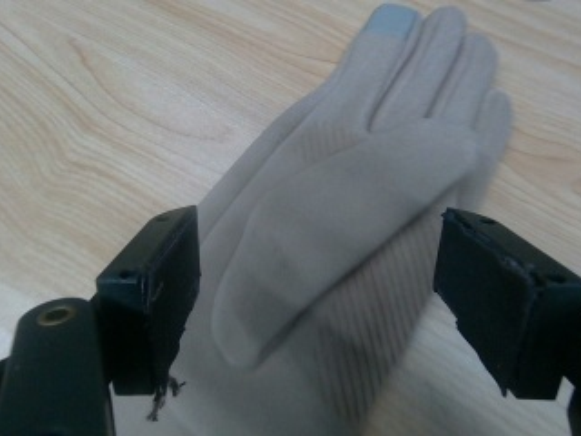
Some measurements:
Q1. distance from camera to the beige knit glove @ column 349, row 209 (millimeters)? No need to be exact. Use a full sentence.
A1. The depth of the beige knit glove @ column 349, row 209 is 118 millimeters.

Q2. how far between pixel column 133, row 220 and pixel column 431, row 222
Measure in millimeters. No need to be exact. Use a full sentence.
A2. Taking depth into account, pixel column 133, row 220 and pixel column 431, row 222 are 107 millimeters apart.

Q3. Find the distance between pixel column 175, row 20 and the camera. Measure in millimeters. No need to be exact. Use a full sentence.
A3. The camera is separated from pixel column 175, row 20 by 189 millimeters.

Q4. Distance from camera to pixel column 345, row 59: does it exceed 350 millimeters?
A4. No.

Q5. Is the gap between the camera and pixel column 462, row 418 smaller than 64 millimeters?
A5. No.

Q6. What's the camera depth reading for pixel column 431, row 222 (millimeters)? No need to be exact. Use a full sentence.
A6. Along the camera's viewing axis, pixel column 431, row 222 is 126 millimeters out.

